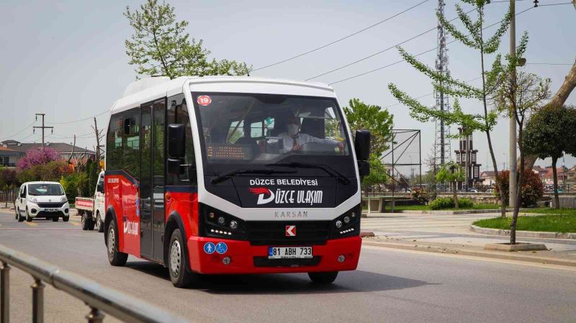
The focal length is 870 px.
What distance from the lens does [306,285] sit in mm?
12258

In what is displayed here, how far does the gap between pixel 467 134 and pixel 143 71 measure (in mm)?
21439

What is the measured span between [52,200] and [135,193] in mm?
29321

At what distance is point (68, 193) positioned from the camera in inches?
2793

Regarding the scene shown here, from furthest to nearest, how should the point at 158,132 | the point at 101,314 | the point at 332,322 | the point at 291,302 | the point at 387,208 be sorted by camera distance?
the point at 387,208, the point at 158,132, the point at 291,302, the point at 332,322, the point at 101,314

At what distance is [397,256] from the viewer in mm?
17984

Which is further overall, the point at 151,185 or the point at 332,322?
the point at 151,185

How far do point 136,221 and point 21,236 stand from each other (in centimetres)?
1472

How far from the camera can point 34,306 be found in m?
4.25

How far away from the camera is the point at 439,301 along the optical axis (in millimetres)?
10305

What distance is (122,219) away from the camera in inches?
586

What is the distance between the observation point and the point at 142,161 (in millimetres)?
13617

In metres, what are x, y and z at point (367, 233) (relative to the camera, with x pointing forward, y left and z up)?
(23.94, -2.19, -1.98)

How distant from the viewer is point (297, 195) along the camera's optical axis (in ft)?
37.0

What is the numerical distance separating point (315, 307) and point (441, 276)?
4208 millimetres

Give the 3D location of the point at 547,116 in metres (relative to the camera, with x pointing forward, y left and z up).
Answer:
(35.00, -10.44, 1.80)

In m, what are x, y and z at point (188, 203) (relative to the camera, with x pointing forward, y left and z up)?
(11.33, 1.30, -0.54)

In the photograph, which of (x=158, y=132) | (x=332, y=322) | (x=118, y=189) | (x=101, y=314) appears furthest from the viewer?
(x=118, y=189)

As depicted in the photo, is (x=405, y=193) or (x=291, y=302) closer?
(x=291, y=302)

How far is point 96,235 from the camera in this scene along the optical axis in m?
28.3

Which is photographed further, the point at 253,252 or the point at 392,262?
the point at 392,262

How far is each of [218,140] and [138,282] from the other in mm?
2656

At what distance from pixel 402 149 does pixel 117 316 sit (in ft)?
146
